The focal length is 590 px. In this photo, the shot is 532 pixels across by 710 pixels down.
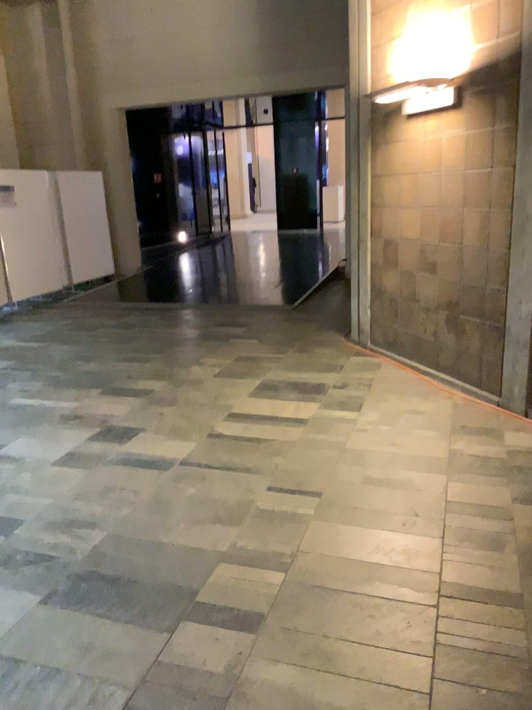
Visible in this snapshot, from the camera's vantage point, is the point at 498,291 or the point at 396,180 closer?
the point at 498,291

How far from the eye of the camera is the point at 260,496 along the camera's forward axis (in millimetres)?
3051

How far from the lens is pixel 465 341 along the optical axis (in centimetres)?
430

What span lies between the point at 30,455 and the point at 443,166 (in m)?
3.42

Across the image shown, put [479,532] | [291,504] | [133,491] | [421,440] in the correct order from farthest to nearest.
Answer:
1. [421,440]
2. [133,491]
3. [291,504]
4. [479,532]

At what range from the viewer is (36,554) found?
2645mm

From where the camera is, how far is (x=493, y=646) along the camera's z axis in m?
2.01

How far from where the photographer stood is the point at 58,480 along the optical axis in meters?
3.31

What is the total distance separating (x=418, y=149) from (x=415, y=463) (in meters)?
2.48

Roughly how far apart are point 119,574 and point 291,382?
2349 millimetres

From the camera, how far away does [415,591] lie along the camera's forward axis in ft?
7.53

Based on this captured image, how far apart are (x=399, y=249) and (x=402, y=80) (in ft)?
4.23

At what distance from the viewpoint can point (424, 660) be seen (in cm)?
196

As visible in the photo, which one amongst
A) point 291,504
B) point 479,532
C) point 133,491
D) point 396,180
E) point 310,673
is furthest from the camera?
point 396,180

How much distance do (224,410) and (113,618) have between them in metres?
2.07

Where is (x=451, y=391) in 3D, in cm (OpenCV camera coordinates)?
(138, 32, 435)

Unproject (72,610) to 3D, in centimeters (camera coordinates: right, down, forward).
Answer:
(-74, 101, 227)

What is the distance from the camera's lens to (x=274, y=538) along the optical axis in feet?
8.81

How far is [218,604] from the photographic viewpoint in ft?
7.46

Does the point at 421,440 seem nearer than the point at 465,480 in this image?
No

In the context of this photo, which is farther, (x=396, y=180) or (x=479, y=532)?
(x=396, y=180)

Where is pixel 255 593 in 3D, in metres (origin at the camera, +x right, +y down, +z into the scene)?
(-0.04, 0.97, 2.33)

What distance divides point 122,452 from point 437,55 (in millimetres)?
3423
